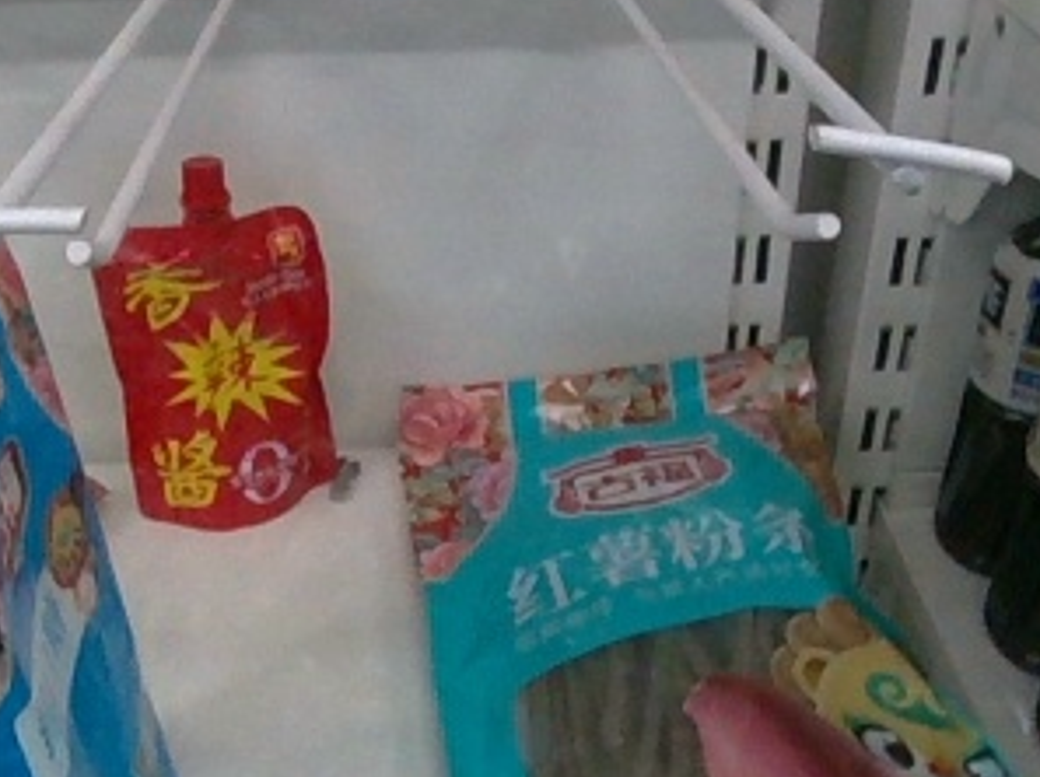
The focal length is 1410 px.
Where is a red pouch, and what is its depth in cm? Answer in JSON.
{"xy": [215, 299], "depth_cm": 59.9}
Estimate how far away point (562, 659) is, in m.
0.523
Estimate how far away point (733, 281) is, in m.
0.678
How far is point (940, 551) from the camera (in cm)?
70.6
